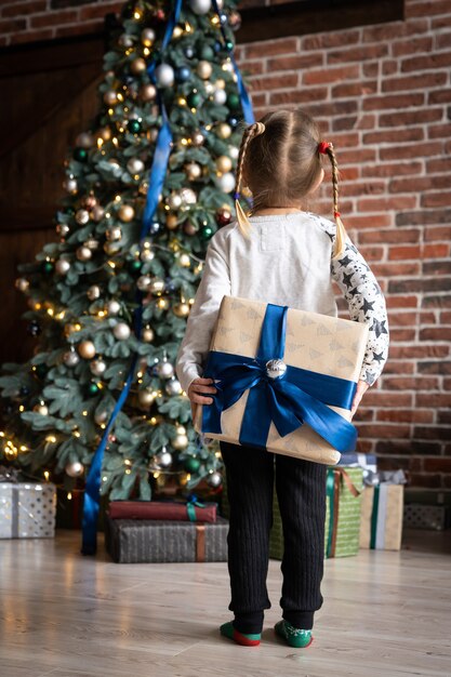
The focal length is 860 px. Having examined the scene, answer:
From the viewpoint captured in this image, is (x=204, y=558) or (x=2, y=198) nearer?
(x=204, y=558)

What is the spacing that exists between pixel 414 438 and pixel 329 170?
1.36 metres

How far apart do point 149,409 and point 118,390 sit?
141 millimetres

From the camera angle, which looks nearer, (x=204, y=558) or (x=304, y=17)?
(x=204, y=558)

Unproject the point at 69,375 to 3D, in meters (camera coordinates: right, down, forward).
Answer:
(-0.60, 0.14, 3.30)

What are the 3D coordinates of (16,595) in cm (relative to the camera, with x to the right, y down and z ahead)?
(-57, 70, 233)

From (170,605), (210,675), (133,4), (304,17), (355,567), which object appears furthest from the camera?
(304,17)

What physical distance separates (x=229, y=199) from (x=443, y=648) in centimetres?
196

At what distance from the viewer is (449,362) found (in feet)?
12.9

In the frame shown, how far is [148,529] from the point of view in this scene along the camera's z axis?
2891 millimetres

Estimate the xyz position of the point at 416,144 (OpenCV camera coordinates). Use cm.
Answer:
(89, -91, 402)

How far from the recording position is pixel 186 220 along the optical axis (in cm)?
329

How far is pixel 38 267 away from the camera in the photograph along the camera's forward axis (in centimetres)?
354

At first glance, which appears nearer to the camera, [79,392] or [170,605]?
[170,605]

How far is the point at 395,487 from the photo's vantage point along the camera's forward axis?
3.28 meters

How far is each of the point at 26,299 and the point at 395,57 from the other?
2247 millimetres

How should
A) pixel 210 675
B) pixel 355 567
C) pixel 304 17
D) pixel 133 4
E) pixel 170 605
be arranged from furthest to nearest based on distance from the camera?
pixel 304 17 > pixel 133 4 > pixel 355 567 > pixel 170 605 > pixel 210 675

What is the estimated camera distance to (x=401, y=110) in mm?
4059

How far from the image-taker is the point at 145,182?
3318mm

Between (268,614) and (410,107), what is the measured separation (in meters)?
2.67

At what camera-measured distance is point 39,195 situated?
476cm

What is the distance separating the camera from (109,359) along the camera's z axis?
10.9ft

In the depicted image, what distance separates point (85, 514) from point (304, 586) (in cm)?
141
